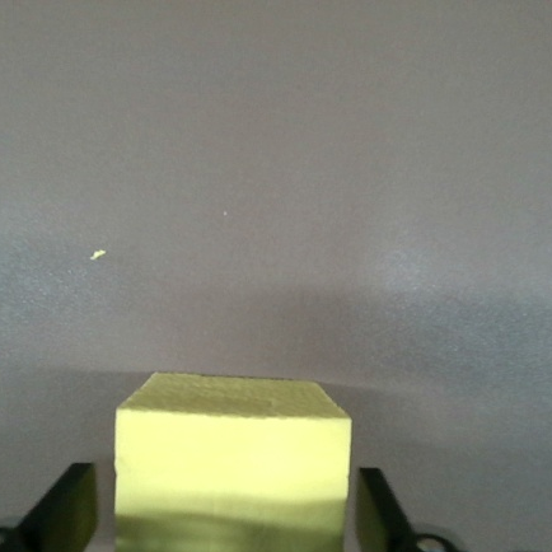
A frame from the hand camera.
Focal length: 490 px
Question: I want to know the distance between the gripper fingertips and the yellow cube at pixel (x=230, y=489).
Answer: I estimate 0.044 m.

